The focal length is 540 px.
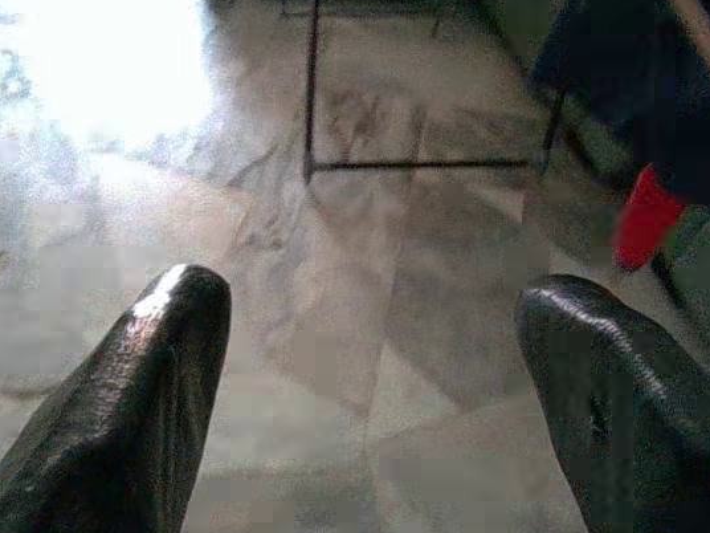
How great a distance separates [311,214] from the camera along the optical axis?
3.421ft

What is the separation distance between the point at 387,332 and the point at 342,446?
0.21 m

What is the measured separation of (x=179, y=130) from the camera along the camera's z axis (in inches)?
44.13

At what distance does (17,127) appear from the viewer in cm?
103.8

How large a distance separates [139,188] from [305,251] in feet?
1.11

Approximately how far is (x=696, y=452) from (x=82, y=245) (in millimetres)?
980

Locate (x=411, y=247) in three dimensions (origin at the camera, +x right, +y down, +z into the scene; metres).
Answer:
(0.108, -0.037, 1.036)

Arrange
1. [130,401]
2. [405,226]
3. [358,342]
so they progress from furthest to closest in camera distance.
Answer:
[405,226] → [358,342] → [130,401]

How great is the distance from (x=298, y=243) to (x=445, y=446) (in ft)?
1.43

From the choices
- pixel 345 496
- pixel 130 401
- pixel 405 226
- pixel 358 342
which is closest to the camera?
pixel 130 401

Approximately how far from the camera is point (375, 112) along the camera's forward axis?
4.235 ft

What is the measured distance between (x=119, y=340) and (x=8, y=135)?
1179 millimetres

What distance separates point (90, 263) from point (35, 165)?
26.5cm

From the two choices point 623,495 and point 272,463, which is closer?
point 623,495

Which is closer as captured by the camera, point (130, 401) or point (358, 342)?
point (130, 401)

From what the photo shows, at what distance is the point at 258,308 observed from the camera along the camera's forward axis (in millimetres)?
889

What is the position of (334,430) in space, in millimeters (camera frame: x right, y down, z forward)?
(-30, 242, 793)

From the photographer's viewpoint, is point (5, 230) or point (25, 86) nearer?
point (5, 230)

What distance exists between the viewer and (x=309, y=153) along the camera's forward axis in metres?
1.05

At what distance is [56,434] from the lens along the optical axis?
2.20 inches

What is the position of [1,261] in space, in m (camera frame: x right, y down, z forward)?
(-0.575, -0.008, 0.855)

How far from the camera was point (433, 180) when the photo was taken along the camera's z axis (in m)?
1.18

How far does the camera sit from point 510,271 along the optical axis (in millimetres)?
1048
